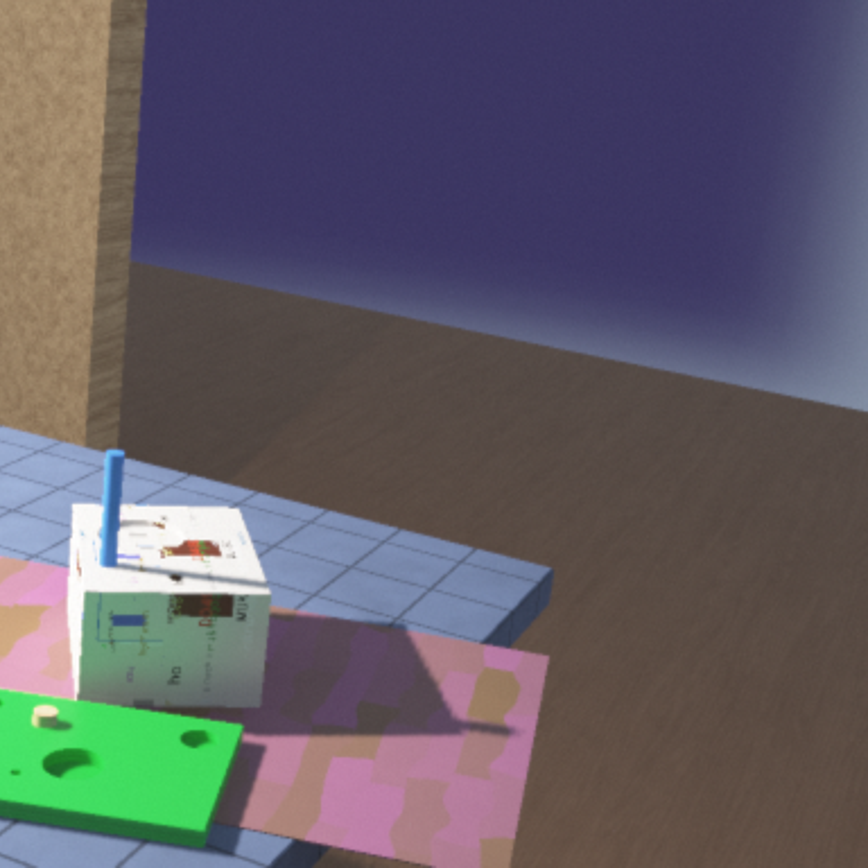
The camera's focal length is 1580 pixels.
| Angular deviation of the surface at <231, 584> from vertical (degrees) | 88 |
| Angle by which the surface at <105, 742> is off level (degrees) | 1 |
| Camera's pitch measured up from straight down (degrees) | 73 |
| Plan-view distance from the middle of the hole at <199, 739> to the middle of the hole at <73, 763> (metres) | 0.07 |
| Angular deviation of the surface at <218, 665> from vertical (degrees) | 0 |
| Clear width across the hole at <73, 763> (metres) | 0.03 |
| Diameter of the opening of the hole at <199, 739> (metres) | 0.02 |
